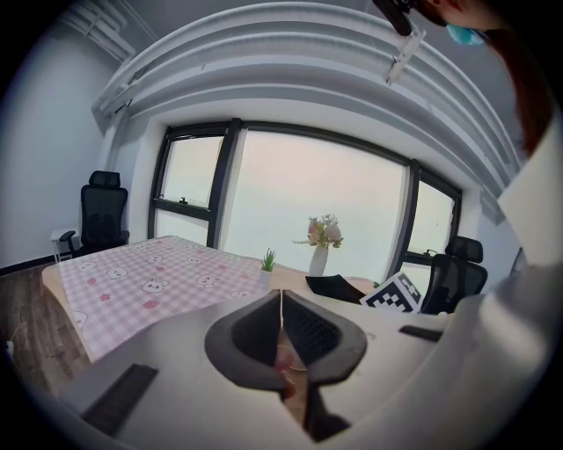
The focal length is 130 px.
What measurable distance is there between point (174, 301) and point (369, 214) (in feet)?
4.403

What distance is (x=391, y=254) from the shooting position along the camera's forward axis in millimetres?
1014

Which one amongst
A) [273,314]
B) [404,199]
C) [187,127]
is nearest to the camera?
[273,314]

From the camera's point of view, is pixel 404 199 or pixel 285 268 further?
pixel 404 199

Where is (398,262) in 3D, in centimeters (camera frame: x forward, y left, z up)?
(94.9, -105.3, -34.2)

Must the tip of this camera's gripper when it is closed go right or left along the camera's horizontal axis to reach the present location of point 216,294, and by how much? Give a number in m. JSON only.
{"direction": "left", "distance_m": 0.224}

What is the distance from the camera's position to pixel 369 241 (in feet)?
3.439

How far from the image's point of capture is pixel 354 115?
2.202 feet

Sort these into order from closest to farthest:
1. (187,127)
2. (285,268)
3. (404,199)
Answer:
(285,268) → (404,199) → (187,127)

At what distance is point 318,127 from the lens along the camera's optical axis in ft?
3.108

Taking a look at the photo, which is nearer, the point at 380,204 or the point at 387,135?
the point at 387,135

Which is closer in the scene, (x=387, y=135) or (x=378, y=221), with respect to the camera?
(x=387, y=135)

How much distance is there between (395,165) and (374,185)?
0.328 meters

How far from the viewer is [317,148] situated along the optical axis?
103.2cm

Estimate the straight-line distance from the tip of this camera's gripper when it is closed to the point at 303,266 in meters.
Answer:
1.085

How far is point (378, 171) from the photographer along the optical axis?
0.986 meters

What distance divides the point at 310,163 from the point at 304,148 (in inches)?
5.70

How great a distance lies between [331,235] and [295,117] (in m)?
0.958

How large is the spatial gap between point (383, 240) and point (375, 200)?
368 mm

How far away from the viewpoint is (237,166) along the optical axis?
111.5cm

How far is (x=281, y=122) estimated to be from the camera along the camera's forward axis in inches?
38.90

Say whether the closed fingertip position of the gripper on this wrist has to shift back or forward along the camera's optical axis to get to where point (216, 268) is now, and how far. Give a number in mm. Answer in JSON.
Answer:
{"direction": "forward", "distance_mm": 452}

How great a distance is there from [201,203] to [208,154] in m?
0.495

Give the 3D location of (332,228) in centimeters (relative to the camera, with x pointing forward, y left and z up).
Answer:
(54.7, -21.7, -1.5)

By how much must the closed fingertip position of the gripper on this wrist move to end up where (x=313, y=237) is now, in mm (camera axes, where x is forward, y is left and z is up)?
(439, -129, -2)

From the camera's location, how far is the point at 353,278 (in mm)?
725

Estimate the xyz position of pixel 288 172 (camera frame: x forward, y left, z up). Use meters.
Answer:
(1.080, -0.066, 0.440)
